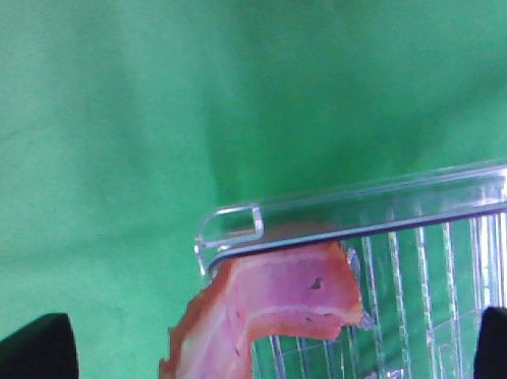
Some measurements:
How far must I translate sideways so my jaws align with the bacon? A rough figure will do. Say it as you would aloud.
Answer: one centimetre right
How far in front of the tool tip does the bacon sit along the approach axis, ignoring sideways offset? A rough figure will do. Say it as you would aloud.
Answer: eight centimetres
